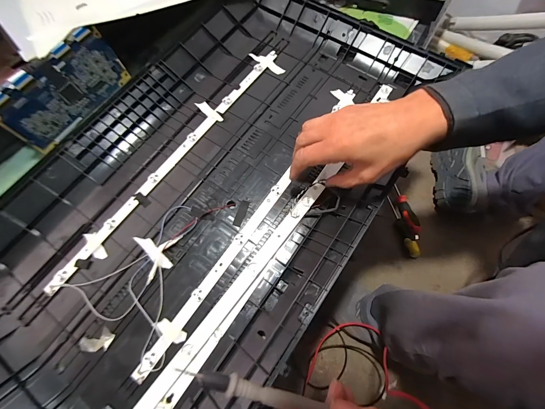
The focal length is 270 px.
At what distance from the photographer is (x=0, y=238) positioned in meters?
0.359

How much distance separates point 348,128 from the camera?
0.915 feet

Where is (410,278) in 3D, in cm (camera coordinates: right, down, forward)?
(32.1, 17.2, 63.7)

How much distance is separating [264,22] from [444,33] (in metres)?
0.565

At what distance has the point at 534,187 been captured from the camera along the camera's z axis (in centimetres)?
56.9

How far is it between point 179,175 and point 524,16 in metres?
0.867

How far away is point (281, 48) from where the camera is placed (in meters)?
0.492

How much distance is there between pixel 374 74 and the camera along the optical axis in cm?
45.7

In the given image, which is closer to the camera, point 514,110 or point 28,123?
point 514,110

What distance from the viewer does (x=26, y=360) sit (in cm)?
31.8

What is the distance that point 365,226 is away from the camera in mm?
335

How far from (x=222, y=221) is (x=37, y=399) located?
0.279m

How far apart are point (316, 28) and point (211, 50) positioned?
0.190 m

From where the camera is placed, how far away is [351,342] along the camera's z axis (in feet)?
1.891

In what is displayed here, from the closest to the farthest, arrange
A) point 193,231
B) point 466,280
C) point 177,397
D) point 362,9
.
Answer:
point 177,397, point 193,231, point 362,9, point 466,280

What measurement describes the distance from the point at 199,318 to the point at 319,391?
35.8 cm

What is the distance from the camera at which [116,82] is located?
1.573 ft

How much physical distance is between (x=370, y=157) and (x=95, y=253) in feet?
1.209

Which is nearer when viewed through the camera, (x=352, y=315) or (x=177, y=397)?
(x=177, y=397)

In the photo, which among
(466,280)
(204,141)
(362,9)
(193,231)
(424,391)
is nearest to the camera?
(193,231)

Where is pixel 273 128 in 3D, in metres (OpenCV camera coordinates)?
(0.002, -0.118, 0.426)

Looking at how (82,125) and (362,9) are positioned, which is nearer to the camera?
(82,125)

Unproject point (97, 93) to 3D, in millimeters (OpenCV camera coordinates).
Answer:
(-298, -188, 463)
